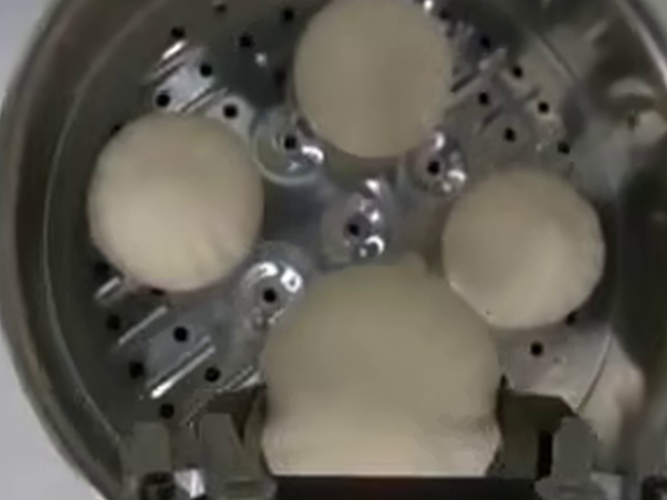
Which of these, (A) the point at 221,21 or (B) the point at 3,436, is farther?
(B) the point at 3,436

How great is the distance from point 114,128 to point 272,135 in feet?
0.24

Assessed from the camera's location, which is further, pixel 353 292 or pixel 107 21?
pixel 107 21

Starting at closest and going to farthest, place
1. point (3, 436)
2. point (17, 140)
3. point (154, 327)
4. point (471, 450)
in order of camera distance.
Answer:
1. point (471, 450)
2. point (17, 140)
3. point (154, 327)
4. point (3, 436)

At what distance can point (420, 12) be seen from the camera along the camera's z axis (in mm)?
348

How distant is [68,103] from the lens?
0.33 m

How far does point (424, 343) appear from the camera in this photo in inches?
9.19

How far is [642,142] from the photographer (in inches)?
13.22

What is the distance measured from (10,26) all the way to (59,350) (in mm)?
279

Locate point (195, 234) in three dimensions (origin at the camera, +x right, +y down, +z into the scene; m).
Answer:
(-0.056, -0.006, 0.312)

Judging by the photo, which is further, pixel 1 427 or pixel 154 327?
pixel 1 427

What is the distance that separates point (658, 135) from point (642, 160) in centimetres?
1.4

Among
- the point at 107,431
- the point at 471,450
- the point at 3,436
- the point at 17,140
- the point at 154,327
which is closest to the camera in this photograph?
the point at 471,450

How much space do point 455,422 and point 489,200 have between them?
5.62 inches

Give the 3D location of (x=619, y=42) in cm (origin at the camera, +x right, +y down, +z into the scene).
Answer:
(12.6, -9.1, 32.8)

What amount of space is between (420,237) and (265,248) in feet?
0.25

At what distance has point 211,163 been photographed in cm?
31.5

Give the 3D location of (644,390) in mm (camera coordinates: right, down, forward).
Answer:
(130, 58, 314)

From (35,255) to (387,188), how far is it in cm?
16.1

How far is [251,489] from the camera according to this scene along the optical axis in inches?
6.04

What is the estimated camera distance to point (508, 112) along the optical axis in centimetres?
37.6

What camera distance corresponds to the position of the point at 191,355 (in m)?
0.35

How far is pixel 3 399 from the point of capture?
469 mm
